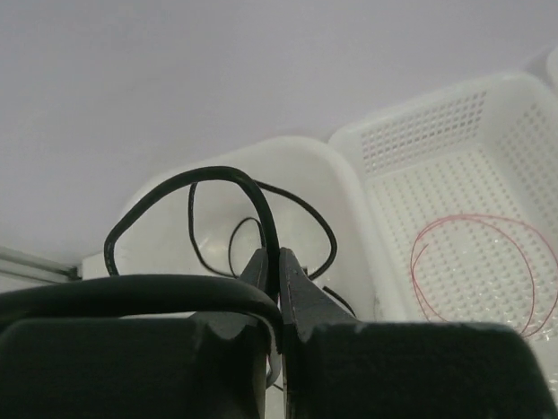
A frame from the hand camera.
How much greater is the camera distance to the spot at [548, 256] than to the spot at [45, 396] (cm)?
Roughly 39.9 centimetres
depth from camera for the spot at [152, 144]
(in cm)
Roughly 38.3 centimetres
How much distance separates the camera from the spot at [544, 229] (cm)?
Roughly 43.4 centimetres
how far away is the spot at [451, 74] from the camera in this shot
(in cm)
Roughly 41.5 centimetres
